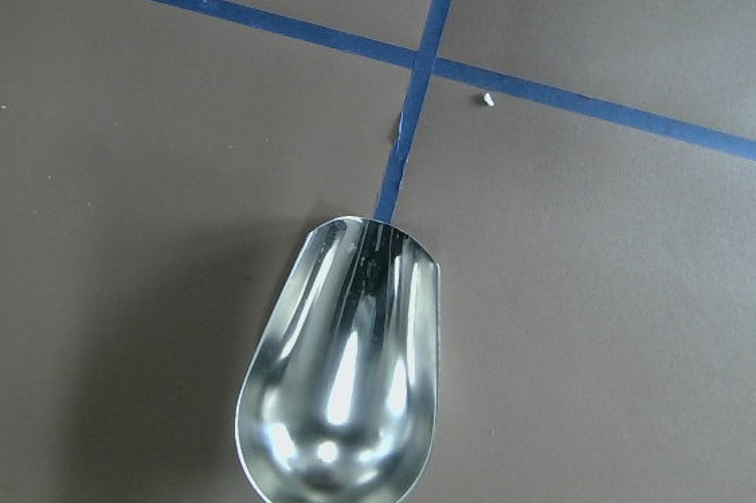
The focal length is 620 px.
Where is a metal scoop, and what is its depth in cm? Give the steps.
Pixel: (336, 407)
Endpoints: (251, 361), (436, 364)
Apparent size = √((436 − 251)² + (364 − 361)²) = 185 px
True size ≈ 9.7 cm
Distance = focal length × true size / apparent size = 620 × 9.7 / 185 = 32.5 cm
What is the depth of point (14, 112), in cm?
33.7
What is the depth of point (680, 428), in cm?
34.6
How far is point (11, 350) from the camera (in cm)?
34.0
